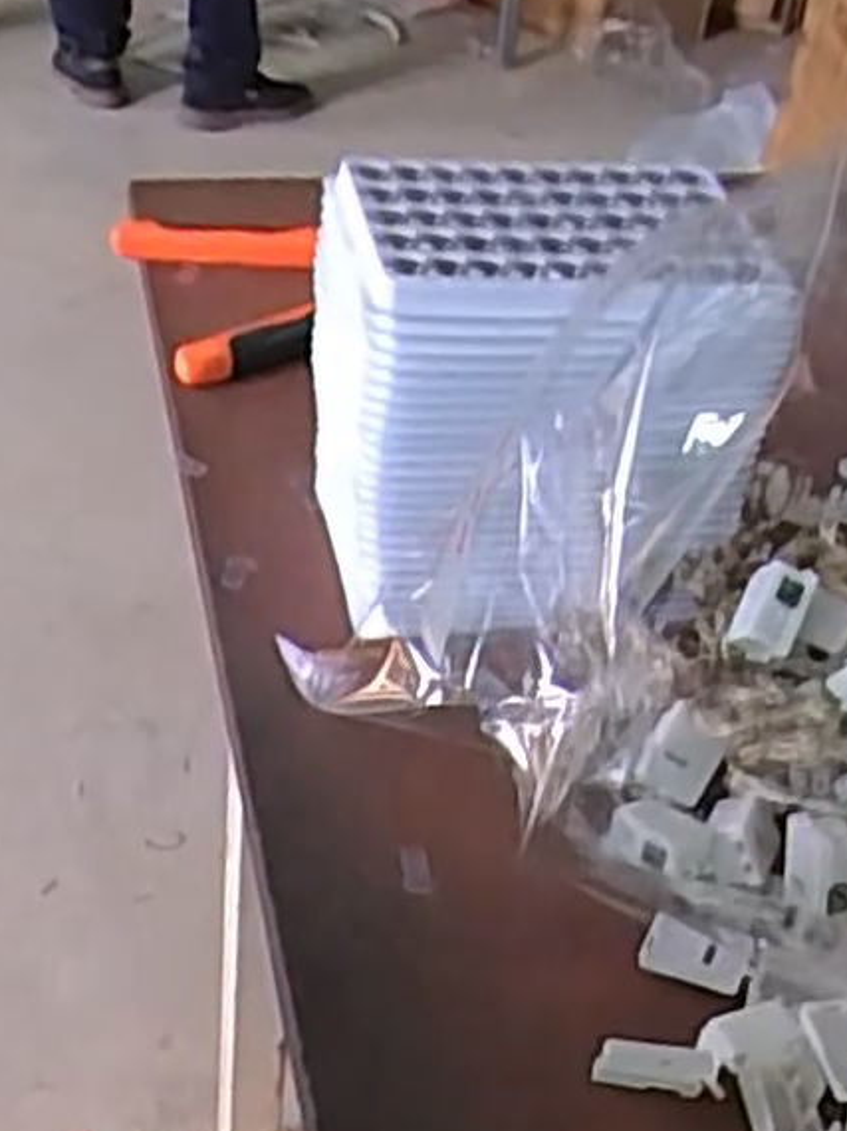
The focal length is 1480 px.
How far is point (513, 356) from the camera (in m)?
0.431
